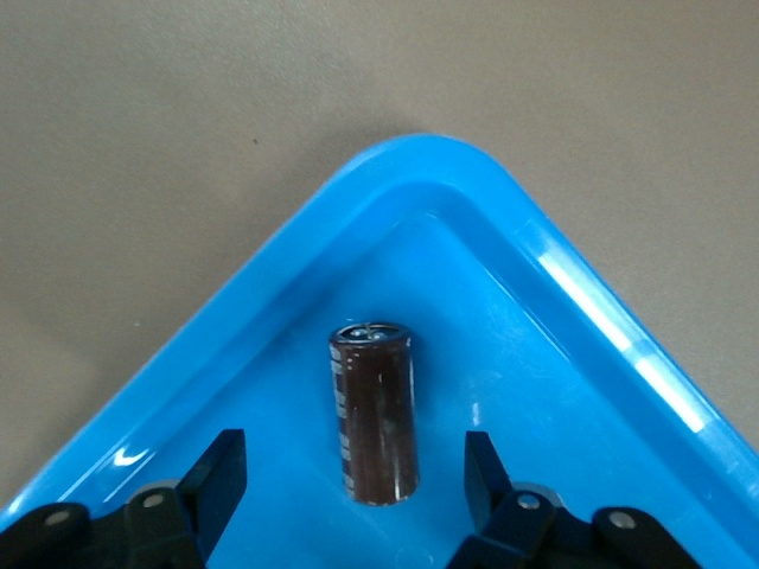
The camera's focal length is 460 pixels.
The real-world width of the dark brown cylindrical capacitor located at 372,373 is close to 1.1 inches.
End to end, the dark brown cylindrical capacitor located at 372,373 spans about 2.6 inches.
